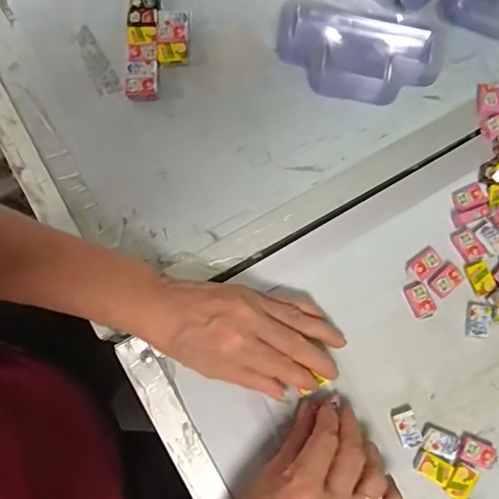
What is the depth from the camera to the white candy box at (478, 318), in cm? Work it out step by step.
Opposite edges: (478, 305), (478, 338)
Physical span across the view ≈ 2.6 cm
Span in pixels = 338 - 305 = 33 px
Focal length ≈ 470 px
Depth = focal length × physical span / span in pixels = 470 × 2.6 / 33 = 37.0 cm
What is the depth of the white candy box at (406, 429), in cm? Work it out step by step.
Opposite edges: (400, 409), (415, 449)
Physical span across the view ≈ 3.2 cm
Span in pixels = √((415 - 400)² + (449 - 409)²) = 43 px
Depth = focal length × physical span / span in pixels = 470 × 3.2 / 43 = 35.0 cm
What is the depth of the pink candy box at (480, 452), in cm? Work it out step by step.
Opposite edges: (460, 446), (497, 460)
Physical span across the view ≈ 3.0 cm
Span in pixels = √((497 - 460)² + (460 - 446)²) = 40 px
Depth = focal length × physical span / span in pixels = 470 × 3.0 / 40 = 35.2 cm
